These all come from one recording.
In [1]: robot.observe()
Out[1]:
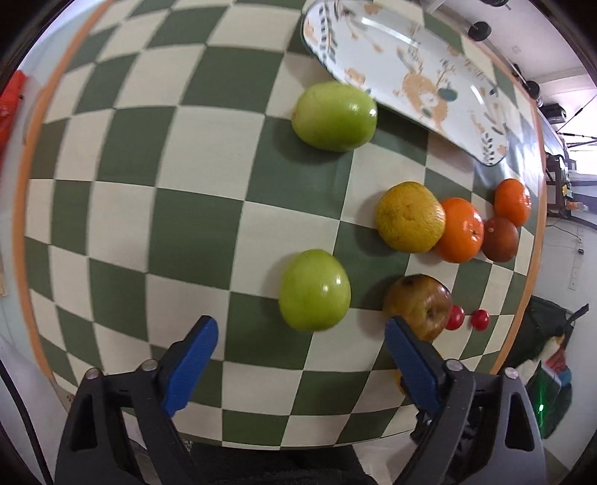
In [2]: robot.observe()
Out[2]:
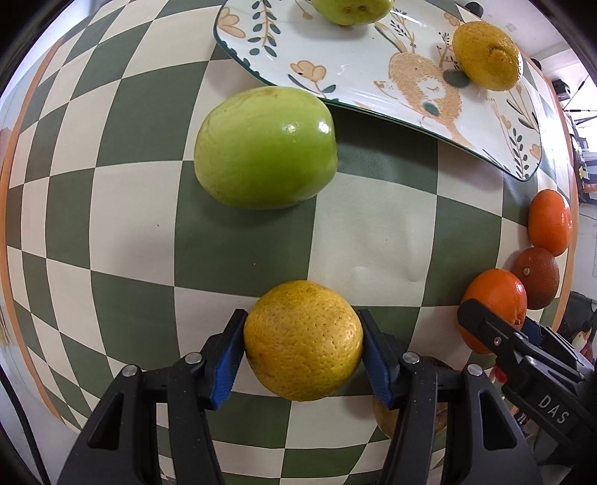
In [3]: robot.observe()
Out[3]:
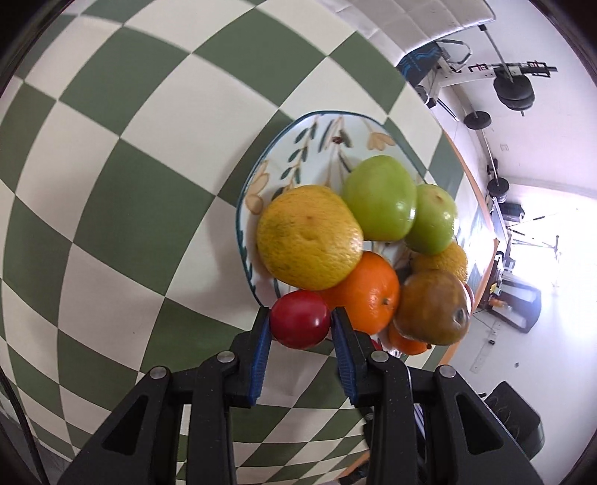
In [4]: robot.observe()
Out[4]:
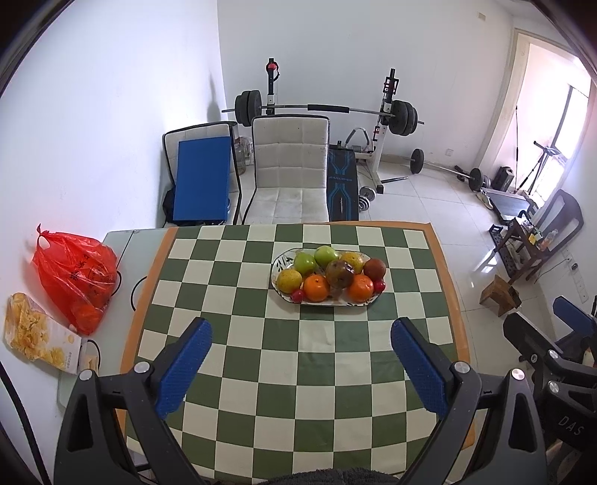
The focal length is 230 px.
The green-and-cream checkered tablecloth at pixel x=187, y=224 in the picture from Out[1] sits 16.8 centimetres from the camera.
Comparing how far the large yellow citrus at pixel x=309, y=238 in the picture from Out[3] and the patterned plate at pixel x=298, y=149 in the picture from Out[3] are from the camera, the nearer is the large yellow citrus.
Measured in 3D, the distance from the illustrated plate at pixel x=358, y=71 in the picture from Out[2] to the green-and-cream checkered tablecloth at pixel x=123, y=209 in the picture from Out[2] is 16.9 centimetres.
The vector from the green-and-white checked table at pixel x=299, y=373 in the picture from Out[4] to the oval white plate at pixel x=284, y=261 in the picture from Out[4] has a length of 28.0 centimetres.
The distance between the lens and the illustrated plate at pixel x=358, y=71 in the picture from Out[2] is 10.2 centimetres.
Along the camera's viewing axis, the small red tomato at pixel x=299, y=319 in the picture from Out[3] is 10.6 centimetres out.
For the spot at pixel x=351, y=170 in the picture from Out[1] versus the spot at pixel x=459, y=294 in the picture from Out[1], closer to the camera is the spot at pixel x=351, y=170 in the picture from Out[1].
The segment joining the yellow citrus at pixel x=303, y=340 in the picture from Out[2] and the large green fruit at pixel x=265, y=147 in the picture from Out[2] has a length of 7.5 centimetres.
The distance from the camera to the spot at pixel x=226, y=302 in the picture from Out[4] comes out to 53.3 centimetres.
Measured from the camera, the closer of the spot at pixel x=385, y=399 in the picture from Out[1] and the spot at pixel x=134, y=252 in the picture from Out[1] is the spot at pixel x=134, y=252 in the picture from Out[1].
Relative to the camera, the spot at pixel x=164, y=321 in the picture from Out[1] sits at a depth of 17.8 centimetres.
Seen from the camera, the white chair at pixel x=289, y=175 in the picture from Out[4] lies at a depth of 123.3 centimetres.
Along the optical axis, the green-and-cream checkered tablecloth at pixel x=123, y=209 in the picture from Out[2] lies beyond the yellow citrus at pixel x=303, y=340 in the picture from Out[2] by 2.6 centimetres.
